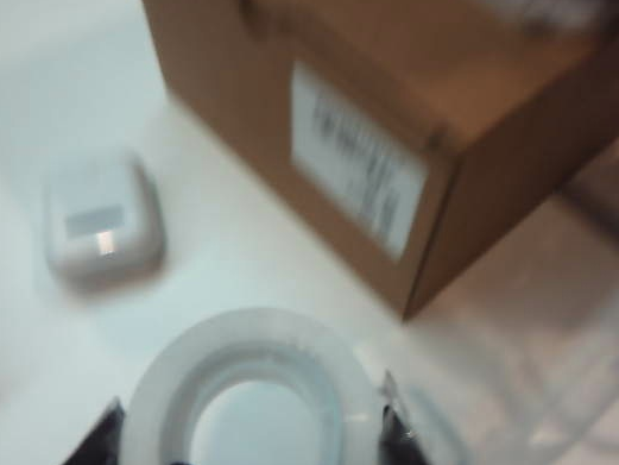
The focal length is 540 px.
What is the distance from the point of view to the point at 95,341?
0.663ft

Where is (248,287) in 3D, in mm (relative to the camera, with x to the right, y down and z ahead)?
(-24, 22, 214)

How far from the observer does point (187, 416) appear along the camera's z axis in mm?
100

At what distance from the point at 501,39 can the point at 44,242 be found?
0.17 m

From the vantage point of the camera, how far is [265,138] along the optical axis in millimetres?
214

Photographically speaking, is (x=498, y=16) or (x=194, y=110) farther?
(x=194, y=110)

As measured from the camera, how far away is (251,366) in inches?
4.41

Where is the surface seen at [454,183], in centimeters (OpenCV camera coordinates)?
(3.9, -1.3, 14.5)

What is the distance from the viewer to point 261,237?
22.6 centimetres

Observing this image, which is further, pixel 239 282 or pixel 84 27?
pixel 84 27

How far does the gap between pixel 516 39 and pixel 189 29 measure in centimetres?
12.9

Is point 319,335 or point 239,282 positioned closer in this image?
point 319,335

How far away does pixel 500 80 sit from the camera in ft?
0.46

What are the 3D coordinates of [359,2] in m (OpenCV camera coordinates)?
(0.014, -0.065, 0.152)

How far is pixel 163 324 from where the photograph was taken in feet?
0.68

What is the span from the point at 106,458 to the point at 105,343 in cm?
12.9

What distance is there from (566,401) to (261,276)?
0.394ft

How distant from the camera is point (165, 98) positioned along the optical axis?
264 mm

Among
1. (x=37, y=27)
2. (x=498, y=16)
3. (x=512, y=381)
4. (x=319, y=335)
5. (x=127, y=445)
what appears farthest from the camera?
(x=37, y=27)

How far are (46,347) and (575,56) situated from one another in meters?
0.20

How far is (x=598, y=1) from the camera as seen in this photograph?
0.484 ft

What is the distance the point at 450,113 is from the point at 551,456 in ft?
0.41

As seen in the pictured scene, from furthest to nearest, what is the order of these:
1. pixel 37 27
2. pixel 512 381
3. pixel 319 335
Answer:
pixel 37 27 > pixel 512 381 > pixel 319 335
